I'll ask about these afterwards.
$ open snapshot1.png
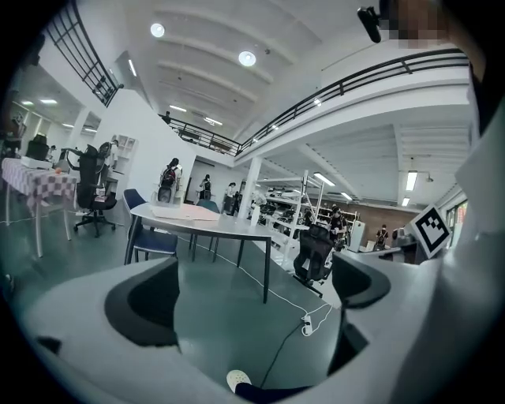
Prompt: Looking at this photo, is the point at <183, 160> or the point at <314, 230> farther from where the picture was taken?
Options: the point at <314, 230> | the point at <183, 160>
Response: the point at <183, 160>

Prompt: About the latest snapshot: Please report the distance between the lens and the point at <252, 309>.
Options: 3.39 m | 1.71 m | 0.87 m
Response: 0.87 m

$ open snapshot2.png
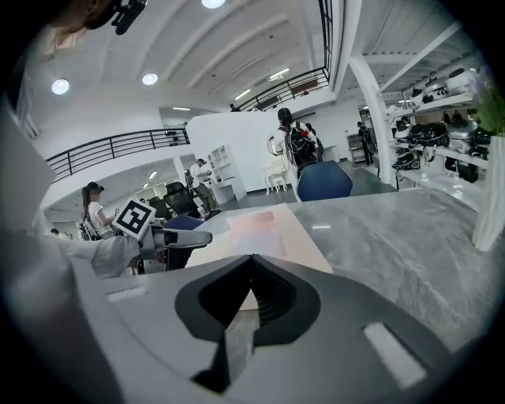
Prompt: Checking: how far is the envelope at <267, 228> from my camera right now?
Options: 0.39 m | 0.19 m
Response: 0.39 m

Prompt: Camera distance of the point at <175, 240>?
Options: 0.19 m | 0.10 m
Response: 0.19 m

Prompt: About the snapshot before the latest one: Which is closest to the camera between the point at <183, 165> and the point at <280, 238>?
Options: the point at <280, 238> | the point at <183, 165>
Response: the point at <280, 238>

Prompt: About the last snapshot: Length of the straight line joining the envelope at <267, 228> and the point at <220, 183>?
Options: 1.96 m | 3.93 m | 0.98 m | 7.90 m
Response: 3.93 m

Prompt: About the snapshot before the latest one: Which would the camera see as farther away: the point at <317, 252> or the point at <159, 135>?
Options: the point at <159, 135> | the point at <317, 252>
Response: the point at <159, 135>

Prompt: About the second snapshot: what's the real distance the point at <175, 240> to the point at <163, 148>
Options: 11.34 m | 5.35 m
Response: 5.35 m

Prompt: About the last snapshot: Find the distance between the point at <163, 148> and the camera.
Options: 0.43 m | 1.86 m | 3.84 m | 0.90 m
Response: 3.84 m

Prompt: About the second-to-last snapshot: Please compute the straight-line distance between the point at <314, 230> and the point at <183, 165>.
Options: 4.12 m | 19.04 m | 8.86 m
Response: 4.12 m

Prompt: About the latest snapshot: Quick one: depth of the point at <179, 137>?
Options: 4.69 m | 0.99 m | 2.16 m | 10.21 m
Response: 4.69 m

